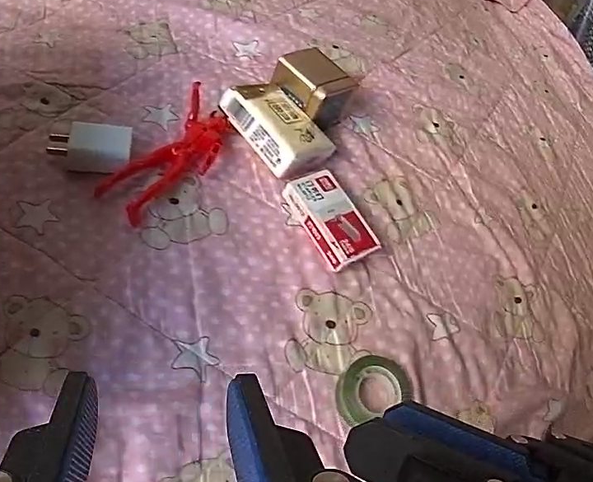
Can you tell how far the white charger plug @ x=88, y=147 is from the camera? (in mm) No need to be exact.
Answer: 303 millimetres.
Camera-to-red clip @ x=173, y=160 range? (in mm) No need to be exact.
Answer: 337 millimetres.
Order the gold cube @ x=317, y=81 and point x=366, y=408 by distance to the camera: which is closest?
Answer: Point x=366, y=408.
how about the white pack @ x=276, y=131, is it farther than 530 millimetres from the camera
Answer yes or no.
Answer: No.
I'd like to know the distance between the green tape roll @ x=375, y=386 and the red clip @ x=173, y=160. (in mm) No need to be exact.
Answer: 200 millimetres.
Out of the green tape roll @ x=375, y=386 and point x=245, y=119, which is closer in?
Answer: The green tape roll @ x=375, y=386.
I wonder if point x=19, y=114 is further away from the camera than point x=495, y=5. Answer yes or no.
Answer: No.
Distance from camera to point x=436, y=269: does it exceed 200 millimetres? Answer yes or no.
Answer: Yes.
